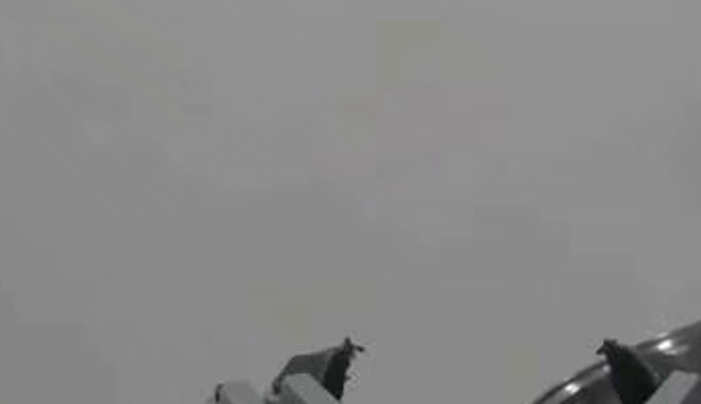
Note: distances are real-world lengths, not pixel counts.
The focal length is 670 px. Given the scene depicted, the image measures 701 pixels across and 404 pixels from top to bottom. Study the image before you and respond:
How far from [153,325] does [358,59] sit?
342 mm

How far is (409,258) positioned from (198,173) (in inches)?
9.15

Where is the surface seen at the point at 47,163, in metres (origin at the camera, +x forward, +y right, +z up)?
(0.707, -0.296, 0.038)

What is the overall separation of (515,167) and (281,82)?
0.26 metres

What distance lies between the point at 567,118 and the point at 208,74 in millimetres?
383

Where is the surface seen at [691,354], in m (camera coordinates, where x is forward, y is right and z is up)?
(0.493, 0.268, -0.120)

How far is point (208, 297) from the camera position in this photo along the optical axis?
0.70 meters

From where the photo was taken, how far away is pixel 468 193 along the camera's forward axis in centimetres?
70.0

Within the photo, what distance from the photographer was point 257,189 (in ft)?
2.32

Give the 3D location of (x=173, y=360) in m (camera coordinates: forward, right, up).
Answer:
(0.695, -0.173, -0.158)

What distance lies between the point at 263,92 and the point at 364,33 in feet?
0.41

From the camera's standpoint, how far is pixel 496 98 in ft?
2.34

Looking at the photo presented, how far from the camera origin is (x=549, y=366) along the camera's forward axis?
2.236 ft

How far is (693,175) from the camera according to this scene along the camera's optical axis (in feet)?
2.28

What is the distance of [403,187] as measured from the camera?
2.313ft

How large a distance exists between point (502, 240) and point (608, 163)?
0.14 m

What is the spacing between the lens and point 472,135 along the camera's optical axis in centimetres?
70.9

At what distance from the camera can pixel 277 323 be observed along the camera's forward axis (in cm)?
69.7
